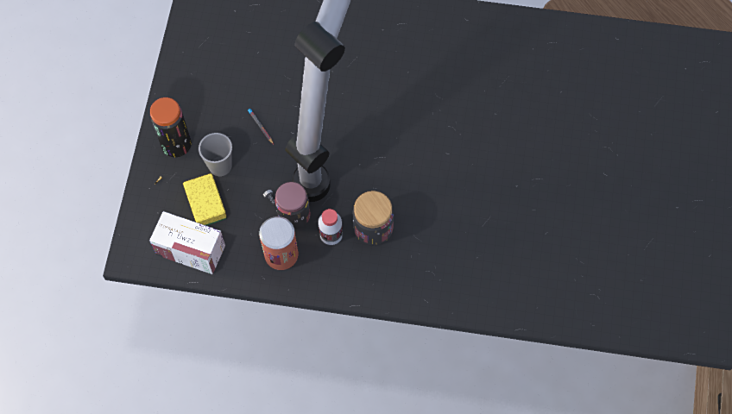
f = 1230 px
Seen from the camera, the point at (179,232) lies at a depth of eight feet.
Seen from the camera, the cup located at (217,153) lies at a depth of eight feet.
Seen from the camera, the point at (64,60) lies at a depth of twelve feet.
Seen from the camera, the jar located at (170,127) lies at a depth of eight feet.
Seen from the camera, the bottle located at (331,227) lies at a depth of eight feet.
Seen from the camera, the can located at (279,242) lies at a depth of eight feet.
